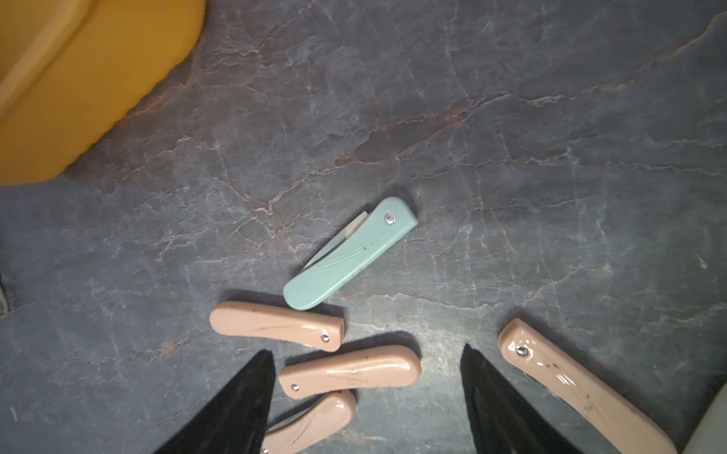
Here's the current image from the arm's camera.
### How much do I need to move up or down, in my own frame, to center the gripper on the mint knife seen at (349, 253)?
0.2 inches up

### How far does the pink knife seen at (278, 324) sit from the gripper fingertips?
3.7 inches

### Tell me the distance between the camera and the mint knife seen at (349, 253).
5.9 inches

